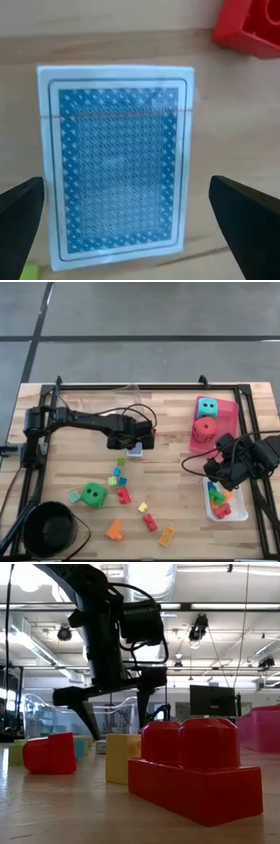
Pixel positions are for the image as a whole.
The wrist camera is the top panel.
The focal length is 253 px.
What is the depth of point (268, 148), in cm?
14.7
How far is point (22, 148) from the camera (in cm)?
11.9
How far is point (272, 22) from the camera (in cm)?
10.5
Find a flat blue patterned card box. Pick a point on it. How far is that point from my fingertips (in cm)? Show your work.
Where the fingertips would meet: at (129, 186), depth ≈ 11.0 cm
Flat blue patterned card box: at (116, 158), depth ≈ 11.0 cm
Forward = object depth - fingertip depth = 11.0 - 11.0 = 0.0 cm
Right of the fingertips ≈ -0.6 cm
Down from the fingertips ≈ -1.2 cm
Distance = √(forward² + right² + down²) = √(0.0² + (-0.6)² + (-1.2)²) = 1.3 cm
